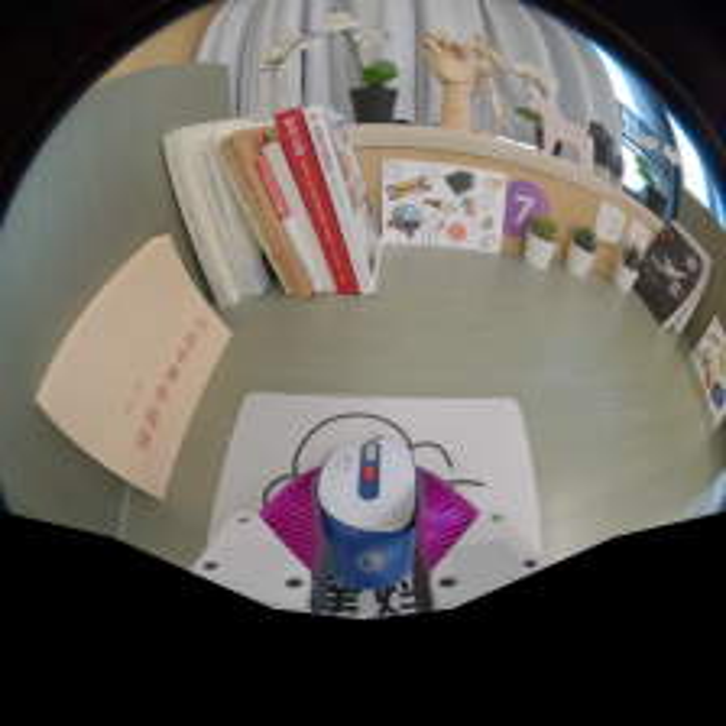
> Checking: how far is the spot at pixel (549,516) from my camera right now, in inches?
~6.4 inches
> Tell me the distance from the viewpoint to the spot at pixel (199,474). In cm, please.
~20.1 centimeters
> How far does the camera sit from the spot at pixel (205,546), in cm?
~15.9 centimeters
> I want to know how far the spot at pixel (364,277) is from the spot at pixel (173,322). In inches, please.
~8.8 inches
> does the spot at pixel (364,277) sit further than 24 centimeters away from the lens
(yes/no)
yes
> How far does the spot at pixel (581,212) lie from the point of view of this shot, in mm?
~352 millimeters
